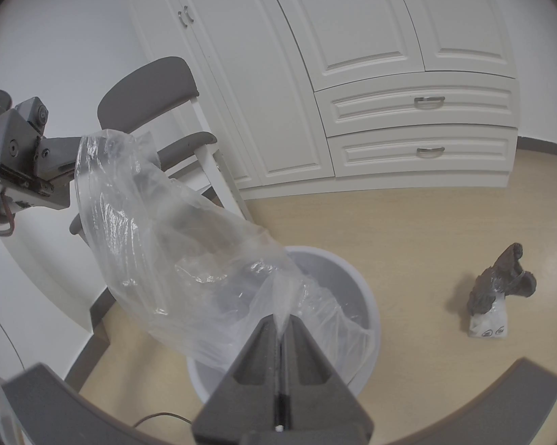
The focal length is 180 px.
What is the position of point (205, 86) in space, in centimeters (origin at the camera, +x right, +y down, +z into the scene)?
(-34.9, -65.4, 67.7)

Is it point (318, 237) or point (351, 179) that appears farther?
point (351, 179)

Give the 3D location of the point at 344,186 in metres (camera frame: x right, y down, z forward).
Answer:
(0.306, -0.167, 0.773)

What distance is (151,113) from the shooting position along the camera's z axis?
0.464 m

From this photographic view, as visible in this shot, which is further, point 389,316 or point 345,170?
point 345,170

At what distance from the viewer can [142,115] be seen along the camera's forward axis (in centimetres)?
45.2

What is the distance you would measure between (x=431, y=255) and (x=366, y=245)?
0.624ft

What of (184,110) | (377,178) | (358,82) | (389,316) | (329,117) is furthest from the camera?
(184,110)

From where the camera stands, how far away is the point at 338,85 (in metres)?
0.504

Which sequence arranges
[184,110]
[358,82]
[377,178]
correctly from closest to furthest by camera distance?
[358,82] < [377,178] < [184,110]

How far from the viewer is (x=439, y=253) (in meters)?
0.372

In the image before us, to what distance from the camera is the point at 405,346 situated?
254 millimetres

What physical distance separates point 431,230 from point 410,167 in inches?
10.99

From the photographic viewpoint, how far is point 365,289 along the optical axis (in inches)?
6.50

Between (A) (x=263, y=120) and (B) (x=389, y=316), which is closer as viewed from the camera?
(B) (x=389, y=316)

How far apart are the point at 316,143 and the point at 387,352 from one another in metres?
0.728

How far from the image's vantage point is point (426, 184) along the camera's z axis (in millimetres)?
586

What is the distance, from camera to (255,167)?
898 mm

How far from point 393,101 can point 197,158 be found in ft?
2.078

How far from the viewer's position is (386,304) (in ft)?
1.123

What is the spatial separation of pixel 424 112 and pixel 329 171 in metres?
0.446

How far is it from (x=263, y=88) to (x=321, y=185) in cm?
50.0

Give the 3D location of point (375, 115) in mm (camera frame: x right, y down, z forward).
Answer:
(342, -382, 517)
